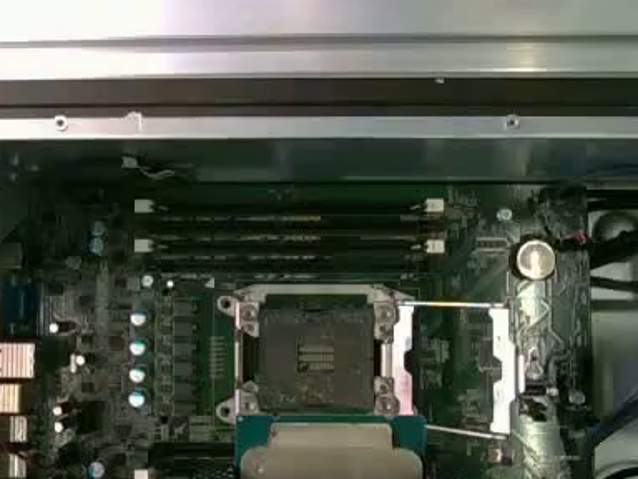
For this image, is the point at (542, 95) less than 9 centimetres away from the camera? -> no
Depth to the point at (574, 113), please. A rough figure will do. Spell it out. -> twenty centimetres
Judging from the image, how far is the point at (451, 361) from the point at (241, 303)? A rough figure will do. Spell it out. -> eleven centimetres
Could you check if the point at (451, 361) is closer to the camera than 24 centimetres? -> no
